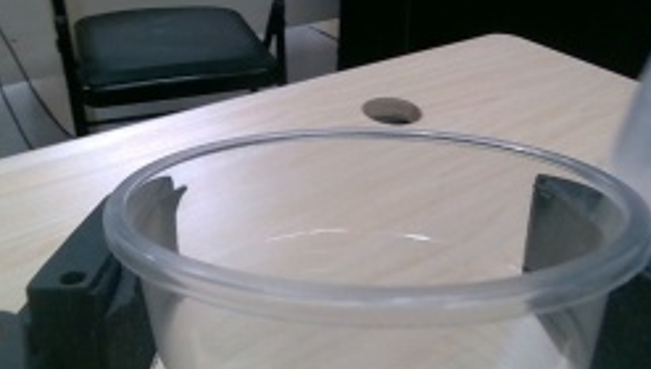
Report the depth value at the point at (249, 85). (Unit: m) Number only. 1.117
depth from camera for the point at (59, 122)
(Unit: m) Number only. 1.354
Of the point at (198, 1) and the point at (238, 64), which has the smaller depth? point at (238, 64)
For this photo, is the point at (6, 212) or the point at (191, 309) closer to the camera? point at (191, 309)
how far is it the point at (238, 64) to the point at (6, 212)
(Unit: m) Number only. 0.797
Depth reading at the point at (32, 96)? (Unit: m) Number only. 1.293
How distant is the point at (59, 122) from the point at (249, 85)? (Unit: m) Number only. 0.555
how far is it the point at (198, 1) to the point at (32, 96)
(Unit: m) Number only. 0.465
